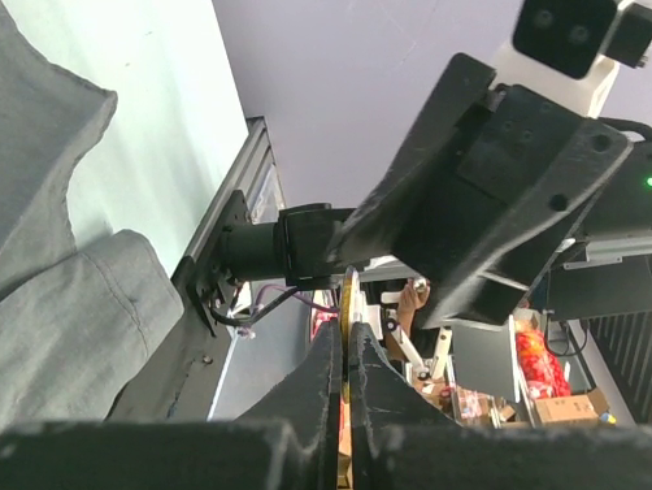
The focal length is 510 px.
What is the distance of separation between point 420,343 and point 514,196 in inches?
53.95

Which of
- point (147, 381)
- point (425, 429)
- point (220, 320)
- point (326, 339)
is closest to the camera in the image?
point (425, 429)

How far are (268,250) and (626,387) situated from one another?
4042 mm

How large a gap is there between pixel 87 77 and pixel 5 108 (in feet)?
0.353

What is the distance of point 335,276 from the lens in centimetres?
51.1

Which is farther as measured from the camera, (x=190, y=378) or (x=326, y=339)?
(x=190, y=378)

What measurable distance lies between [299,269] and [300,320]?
0.328 metres

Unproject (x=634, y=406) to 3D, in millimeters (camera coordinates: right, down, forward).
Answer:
(2290, 1193, 3573)

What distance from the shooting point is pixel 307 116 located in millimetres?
782

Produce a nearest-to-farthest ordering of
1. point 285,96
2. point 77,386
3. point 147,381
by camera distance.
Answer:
point 77,386 → point 147,381 → point 285,96

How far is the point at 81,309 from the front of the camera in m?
0.297

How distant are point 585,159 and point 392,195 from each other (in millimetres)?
83

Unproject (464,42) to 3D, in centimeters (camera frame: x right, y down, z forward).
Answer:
(18.8, -27.4, 69.1)

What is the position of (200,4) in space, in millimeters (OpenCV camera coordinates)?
(-139, -266, 582)

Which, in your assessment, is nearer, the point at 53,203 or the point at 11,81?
the point at 11,81

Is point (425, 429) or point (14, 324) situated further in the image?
point (14, 324)

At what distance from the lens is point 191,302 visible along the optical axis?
0.452 metres

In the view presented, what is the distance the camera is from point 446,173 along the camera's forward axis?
244mm

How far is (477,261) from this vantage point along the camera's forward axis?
0.213 metres

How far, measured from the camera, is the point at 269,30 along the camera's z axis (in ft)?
2.341

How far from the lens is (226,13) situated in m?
0.705

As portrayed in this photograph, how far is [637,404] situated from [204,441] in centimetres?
433.5

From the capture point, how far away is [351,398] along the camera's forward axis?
0.090m
